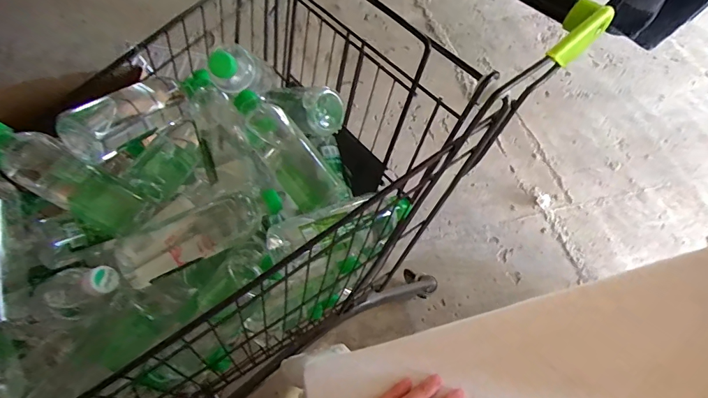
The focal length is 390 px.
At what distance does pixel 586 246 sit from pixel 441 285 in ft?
1.540

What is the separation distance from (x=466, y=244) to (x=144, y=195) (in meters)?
0.966

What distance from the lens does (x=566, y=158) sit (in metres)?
1.385

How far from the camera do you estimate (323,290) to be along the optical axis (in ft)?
1.729

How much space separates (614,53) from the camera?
1.636 meters

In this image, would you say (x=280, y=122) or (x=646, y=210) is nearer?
(x=280, y=122)

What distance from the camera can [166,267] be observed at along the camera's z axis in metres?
0.472

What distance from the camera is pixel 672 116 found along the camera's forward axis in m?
1.473

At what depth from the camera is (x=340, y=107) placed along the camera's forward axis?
1.795 ft

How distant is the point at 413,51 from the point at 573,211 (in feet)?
3.056

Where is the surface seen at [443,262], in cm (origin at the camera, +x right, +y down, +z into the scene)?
(28.1, 20.2, 123.5)

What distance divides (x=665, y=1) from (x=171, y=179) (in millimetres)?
1418

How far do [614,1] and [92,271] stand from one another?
166.8 centimetres

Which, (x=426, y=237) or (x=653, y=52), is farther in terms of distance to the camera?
(x=653, y=52)

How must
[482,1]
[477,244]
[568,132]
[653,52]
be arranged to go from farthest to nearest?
[482,1] > [653,52] > [568,132] > [477,244]

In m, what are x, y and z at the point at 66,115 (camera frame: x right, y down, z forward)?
(-0.325, -0.094, 0.443)

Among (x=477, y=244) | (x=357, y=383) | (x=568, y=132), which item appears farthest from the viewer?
(x=568, y=132)

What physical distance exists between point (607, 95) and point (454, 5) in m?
0.793

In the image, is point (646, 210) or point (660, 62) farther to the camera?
point (660, 62)

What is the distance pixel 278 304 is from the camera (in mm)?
535

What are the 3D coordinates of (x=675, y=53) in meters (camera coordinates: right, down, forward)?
(1.340, -0.607, 1.631)

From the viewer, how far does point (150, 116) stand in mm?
502

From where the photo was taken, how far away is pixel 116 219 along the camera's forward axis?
52.4 centimetres
